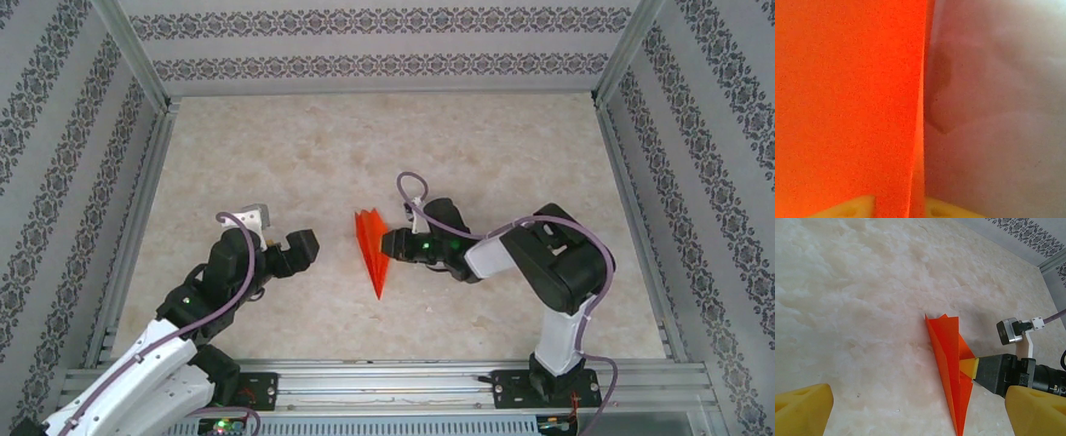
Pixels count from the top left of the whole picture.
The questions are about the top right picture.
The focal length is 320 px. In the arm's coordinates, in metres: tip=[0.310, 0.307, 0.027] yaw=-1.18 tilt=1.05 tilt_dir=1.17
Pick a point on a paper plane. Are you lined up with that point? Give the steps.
Paper plane: pixel (820, 55)
Where the gripper would land if lowered straight down: (932, 207)
Gap right in the image ~ -0.009 m
Gap up in the image ~ 0.046 m
Image right, in the arm's axes = (cos(yaw), sin(yaw)) = (cos(-1.18), sin(-1.18)) = (0.381, -0.925)
Image up, in the arm's axes = (-sin(yaw), cos(yaw)) = (0.925, 0.381)
Move = gap right * image right + gap up * image up = -0.009 * (0.381, -0.925) + 0.046 * (0.925, 0.381) = (0.039, 0.026) m
Target = tip + move = (0.310, 0.307) + (0.039, 0.026) = (0.349, 0.333) m
Distance to move = sqrt(0.039**2 + 0.026**2) = 0.047 m
Lined up (within 0.02 m)? 0.047 >= 0.02, so no
